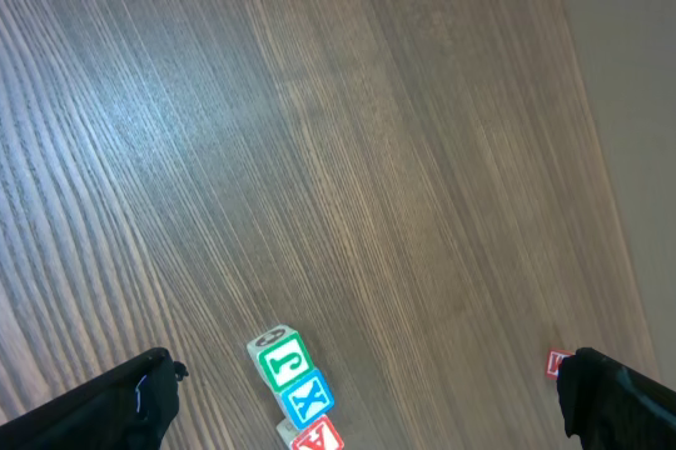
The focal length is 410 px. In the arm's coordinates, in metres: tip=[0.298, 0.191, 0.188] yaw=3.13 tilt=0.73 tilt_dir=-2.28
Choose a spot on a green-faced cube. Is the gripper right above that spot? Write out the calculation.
Green-faced cube: pixel (276, 349)
Spot straight below the gripper: (221, 296)
Offset right in the picture ≈ 0.029 m
Offset up in the picture ≈ -0.032 m
Picture right, in the arm's axes = (cos(yaw), sin(yaw)) = (cos(3.13), sin(3.13)) = (-1.000, 0.012)
Picture up, in the arm's axes = (-sin(yaw), cos(yaw)) = (-0.012, -1.000)
Move = offset right * picture right + offset up * picture up = 0.029 * (-1.000, 0.012) + (-0.032) * (-0.012, -1.000) = (-0.029, 0.032) m
Goal = tip + move = (0.298, 0.191) + (-0.029, 0.032) = (0.269, 0.223) m
Distance to move = sqrt((-0.029)^2 + 0.032^2) = 0.043 m
Lined up (within 0.02 m)? 0.043 >= 0.02, so no
